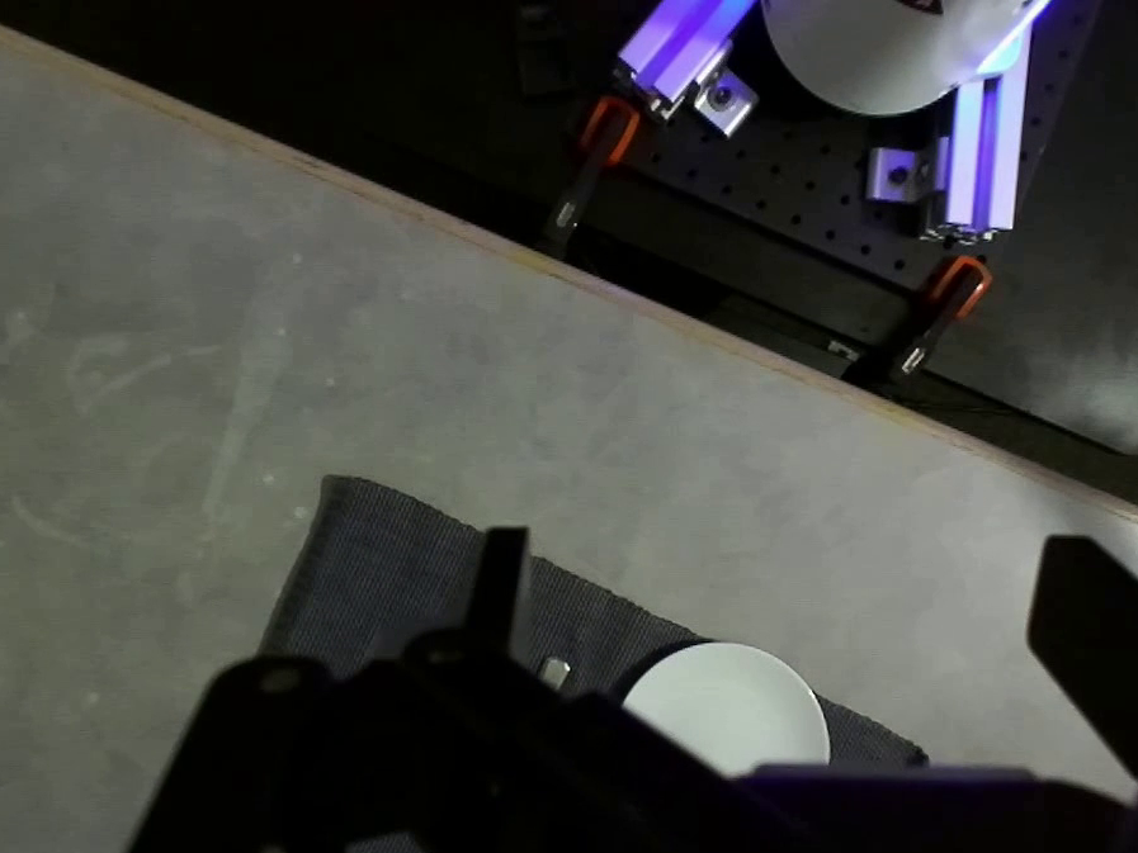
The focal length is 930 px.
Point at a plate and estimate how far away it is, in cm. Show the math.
Location: (739, 705)
Opposite edges: (659, 656), (821, 763)
Size in the image = √((821 - 659)² + (763 - 656)²) = 194 px
True size ≈ 12.6 cm
Depth = focal length · true size / size in the image = 930 · 12.6 / 194 = 60.4 cm
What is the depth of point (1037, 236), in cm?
64.9
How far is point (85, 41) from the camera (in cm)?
62.5
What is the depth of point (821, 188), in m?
0.628
